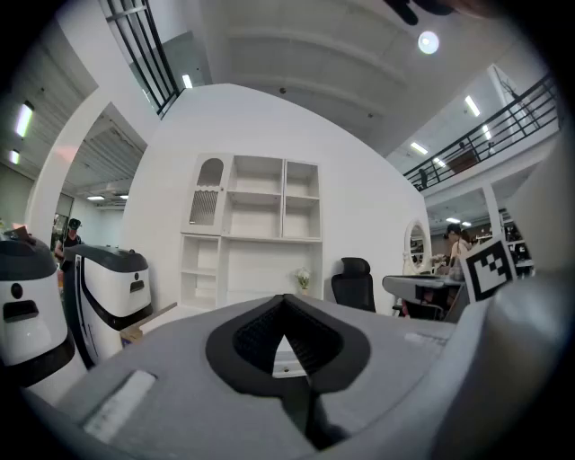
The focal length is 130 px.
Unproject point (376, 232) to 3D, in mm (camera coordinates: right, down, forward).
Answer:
(1004, 43, 1319)

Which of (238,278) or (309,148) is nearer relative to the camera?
(238,278)

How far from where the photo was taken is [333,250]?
1.198 meters

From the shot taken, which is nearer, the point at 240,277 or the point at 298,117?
the point at 240,277

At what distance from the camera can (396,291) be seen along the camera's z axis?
0.522ft

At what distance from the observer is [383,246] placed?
4.275ft

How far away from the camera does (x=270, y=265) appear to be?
1103 mm

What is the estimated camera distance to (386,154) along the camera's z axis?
4.371 meters

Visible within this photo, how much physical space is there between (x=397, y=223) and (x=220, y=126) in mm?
2424

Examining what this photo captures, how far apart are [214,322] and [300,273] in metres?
0.967

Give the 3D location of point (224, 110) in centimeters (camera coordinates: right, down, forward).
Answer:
(-77.7, -150.5, 132.7)

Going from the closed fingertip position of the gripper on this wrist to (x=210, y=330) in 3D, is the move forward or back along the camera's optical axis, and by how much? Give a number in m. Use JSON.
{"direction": "back", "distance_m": 0.055}

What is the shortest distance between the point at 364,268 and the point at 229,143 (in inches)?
71.74

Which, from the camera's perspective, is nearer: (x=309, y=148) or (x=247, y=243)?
(x=247, y=243)

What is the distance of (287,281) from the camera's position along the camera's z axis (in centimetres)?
109.6

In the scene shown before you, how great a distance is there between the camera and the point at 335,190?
1.320 meters

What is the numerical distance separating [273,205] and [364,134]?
5322 millimetres

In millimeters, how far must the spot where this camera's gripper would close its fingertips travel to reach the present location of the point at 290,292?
1088

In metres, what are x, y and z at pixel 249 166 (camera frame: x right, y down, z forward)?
(-0.313, -0.542, 1.111)

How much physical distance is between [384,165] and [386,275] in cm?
146.6

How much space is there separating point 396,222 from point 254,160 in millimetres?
1742

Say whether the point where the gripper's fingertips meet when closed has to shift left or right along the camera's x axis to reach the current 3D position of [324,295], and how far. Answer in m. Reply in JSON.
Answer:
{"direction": "right", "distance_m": 0.343}

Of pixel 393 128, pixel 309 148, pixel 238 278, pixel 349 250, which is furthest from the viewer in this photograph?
pixel 393 128

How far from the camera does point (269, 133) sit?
133.5 cm

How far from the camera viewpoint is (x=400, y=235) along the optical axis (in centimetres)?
138.0

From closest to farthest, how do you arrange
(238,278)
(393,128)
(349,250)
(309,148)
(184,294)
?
(184,294) → (238,278) → (349,250) → (309,148) → (393,128)

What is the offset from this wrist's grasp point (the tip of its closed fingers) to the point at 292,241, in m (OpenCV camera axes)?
(0.044, 0.037, 0.832)
